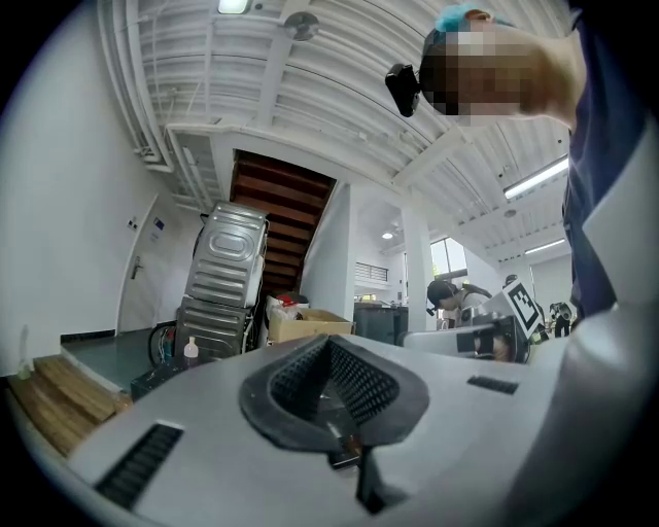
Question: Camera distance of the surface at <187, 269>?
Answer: Maybe 2605 mm.

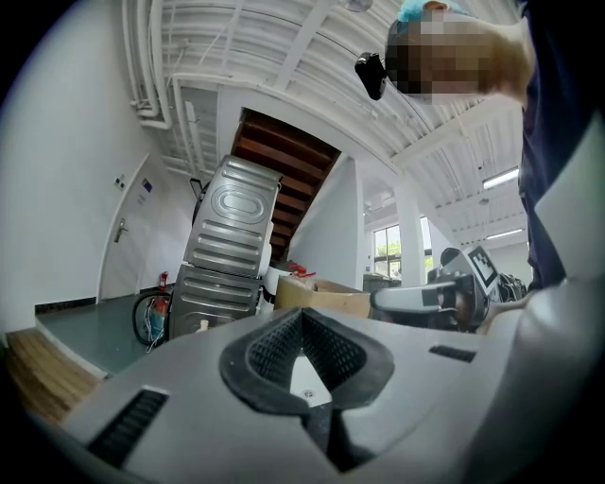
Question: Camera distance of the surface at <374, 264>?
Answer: Maybe 5219 mm.

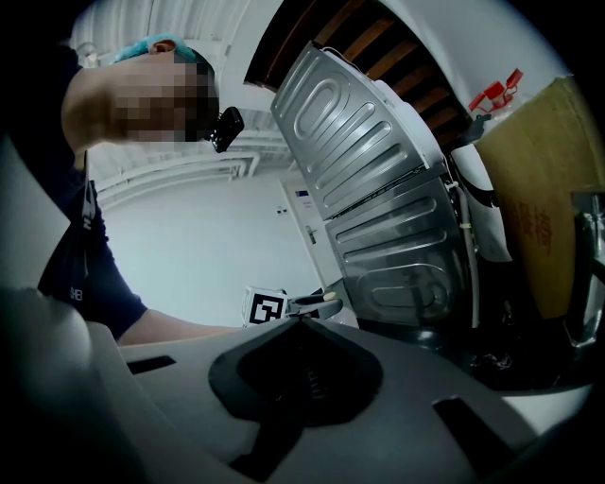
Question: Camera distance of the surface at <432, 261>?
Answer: Maybe 356 mm.

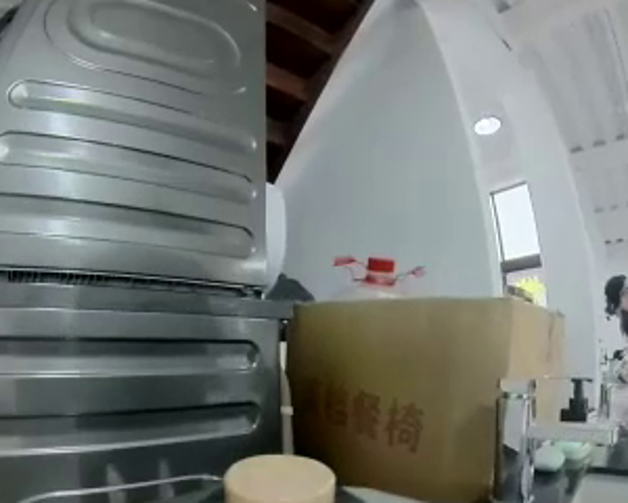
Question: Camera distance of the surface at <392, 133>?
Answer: Maybe 1465 mm.

